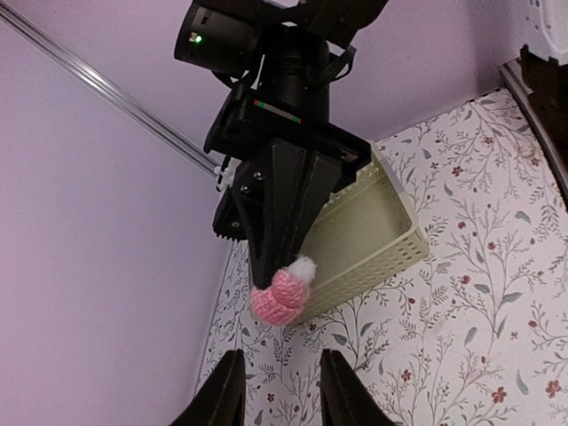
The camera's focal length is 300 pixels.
Along the camera's viewing axis, pixel (461, 59) is 46 centimeters out.
Along the camera's viewing axis, pixel (419, 246) is 37 centimeters out.
Along the camera's viewing axis, pixel (451, 414) is 25 centimeters out.
Along the camera's viewing axis, pixel (100, 391) is 45 centimeters out.
Along the camera's viewing axis, pixel (429, 331) is 33 centimeters out.
Along the camera's viewing axis, pixel (60, 262) is 48 centimeters out.
The estimated depth of pixel (90, 329) from the camera is 48 centimeters.
A straight line from pixel (429, 331) to pixel (451, 414) would be 11 centimeters long.
